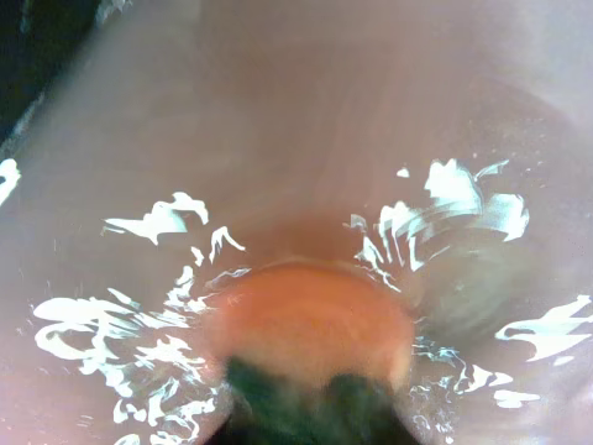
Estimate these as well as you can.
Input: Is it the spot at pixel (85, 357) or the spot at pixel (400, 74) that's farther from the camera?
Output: The spot at pixel (85, 357).
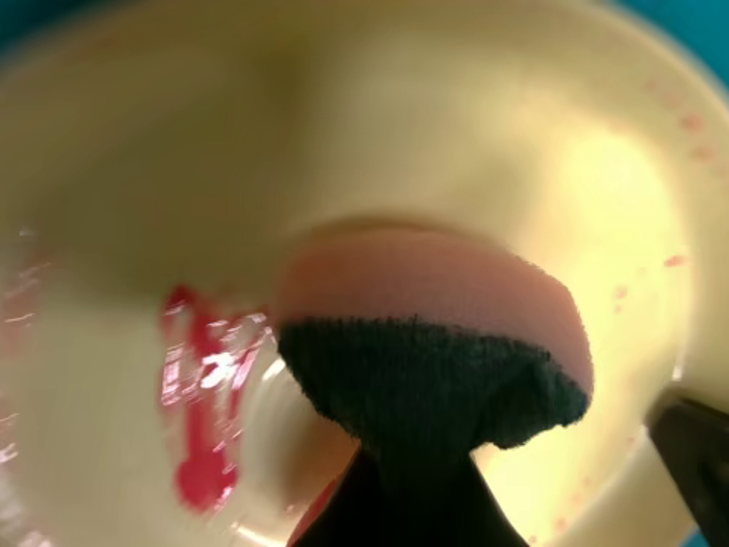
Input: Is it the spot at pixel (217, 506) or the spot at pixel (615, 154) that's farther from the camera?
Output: The spot at pixel (217, 506).
